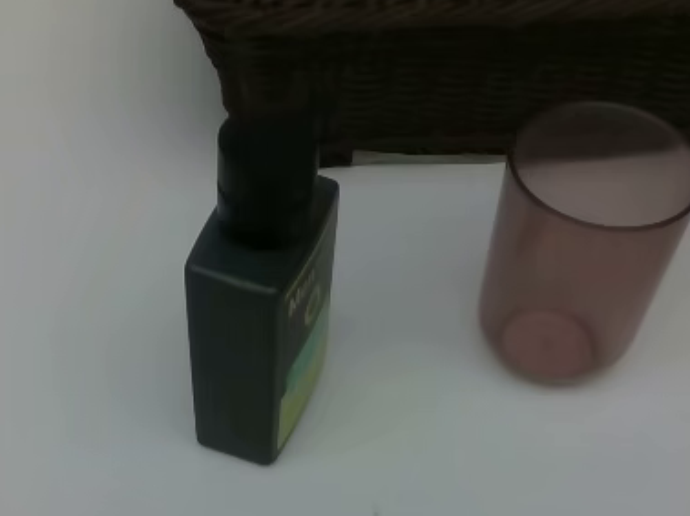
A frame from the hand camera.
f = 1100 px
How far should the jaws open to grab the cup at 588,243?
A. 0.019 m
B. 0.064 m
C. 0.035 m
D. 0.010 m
B. 0.064 m
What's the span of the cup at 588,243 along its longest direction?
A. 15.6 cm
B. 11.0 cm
B. 11.0 cm
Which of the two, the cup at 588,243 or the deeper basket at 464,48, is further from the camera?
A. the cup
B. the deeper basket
B. the deeper basket
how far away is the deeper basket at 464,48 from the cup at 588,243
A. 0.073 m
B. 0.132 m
B. 0.132 m
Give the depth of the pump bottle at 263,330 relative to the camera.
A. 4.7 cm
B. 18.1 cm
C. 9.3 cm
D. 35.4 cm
D. 35.4 cm
